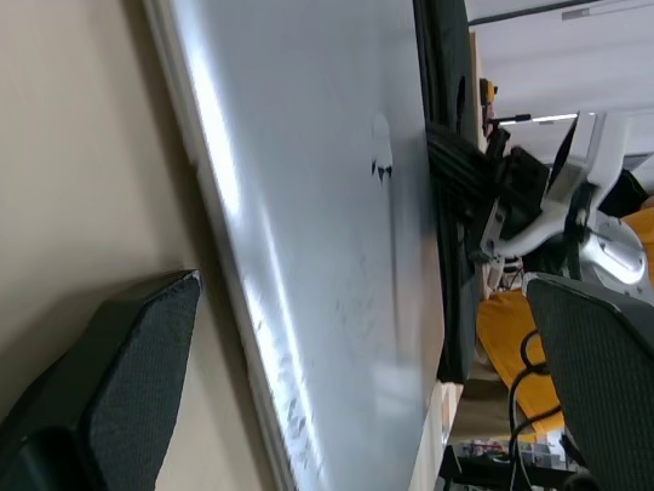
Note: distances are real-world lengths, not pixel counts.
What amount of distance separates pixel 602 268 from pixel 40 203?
315 millimetres

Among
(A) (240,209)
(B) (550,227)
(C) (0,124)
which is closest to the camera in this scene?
(C) (0,124)

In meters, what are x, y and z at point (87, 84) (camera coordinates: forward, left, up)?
(0.078, 0.040, 0.027)

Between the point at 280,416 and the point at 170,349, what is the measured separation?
43mm

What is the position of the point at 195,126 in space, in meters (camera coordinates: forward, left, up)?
(0.087, 0.024, 0.022)

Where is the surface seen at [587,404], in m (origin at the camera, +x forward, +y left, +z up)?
(0.080, -0.044, -0.027)

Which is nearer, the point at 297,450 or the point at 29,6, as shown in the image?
the point at 29,6

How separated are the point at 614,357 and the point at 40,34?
10.1 cm

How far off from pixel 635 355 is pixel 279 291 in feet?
0.223

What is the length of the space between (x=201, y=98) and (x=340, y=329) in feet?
0.248

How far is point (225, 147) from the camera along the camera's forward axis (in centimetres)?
9.1

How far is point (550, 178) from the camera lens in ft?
0.915

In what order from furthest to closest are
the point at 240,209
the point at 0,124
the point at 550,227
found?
the point at 550,227, the point at 240,209, the point at 0,124

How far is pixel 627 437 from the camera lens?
70 millimetres

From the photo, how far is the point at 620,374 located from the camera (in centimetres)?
7.1

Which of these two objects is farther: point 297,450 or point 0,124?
point 297,450

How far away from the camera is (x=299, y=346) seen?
0.381 ft

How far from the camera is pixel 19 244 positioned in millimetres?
70

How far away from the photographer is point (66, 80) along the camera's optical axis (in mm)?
74

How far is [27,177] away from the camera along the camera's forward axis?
70mm

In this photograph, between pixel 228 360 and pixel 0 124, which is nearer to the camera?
pixel 0 124

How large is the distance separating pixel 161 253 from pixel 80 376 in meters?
0.035

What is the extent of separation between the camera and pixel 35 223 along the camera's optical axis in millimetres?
72
